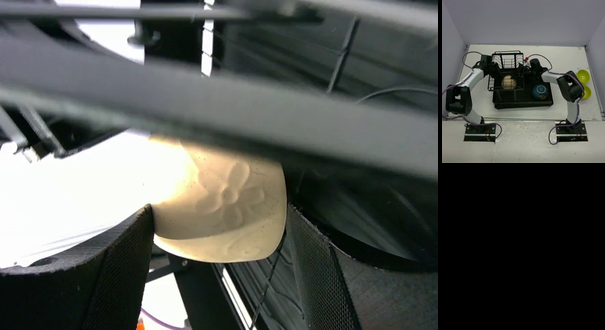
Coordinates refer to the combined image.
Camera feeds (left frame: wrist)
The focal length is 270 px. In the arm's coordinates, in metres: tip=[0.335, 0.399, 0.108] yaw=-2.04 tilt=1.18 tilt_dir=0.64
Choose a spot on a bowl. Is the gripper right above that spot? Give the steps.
Bowl: pixel (226, 199)
Where the gripper would land: (221, 201)
Gap right in the picture ≈ 0.014 m
Gap up in the picture ≈ 0.010 m
Picture right, in the arm's axes = (cos(yaw), sin(yaw)) = (cos(-2.04), sin(-2.04)) = (-0.452, -0.892)
Picture up, in the arm's axes = (-sin(yaw), cos(yaw)) = (0.892, -0.452)
Move = gap right × picture right + gap up × picture up = 0.014 × (-0.452, -0.892) + 0.010 × (0.892, -0.452) = (0.003, -0.017) m
Goal = tip + move = (0.335, 0.399) + (0.003, -0.017) = (0.338, 0.382) m
Distance to move = √(0.003² + (-0.017)²) = 0.017 m
Lined up (within 0.02 m)? 0.017 < 0.02, so yes
